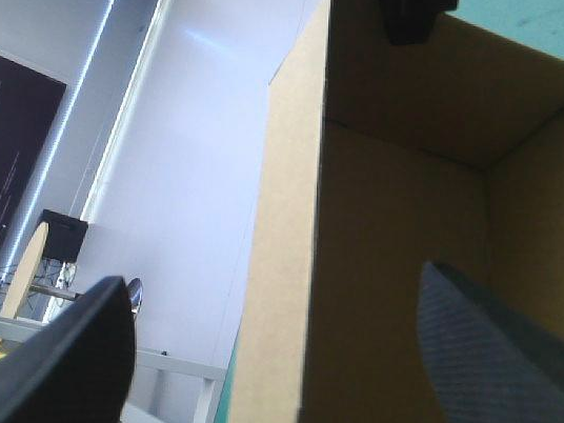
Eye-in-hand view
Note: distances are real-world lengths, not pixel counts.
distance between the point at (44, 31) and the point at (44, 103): 2.6 feet
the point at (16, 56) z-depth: 16.9 feet
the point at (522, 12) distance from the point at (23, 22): 19.2 feet
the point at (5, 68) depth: 16.7 feet
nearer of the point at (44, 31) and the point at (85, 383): The point at (85, 383)
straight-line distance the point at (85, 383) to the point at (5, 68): 19.3 feet
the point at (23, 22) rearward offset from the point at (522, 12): 15.7 feet
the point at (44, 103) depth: 17.2 feet
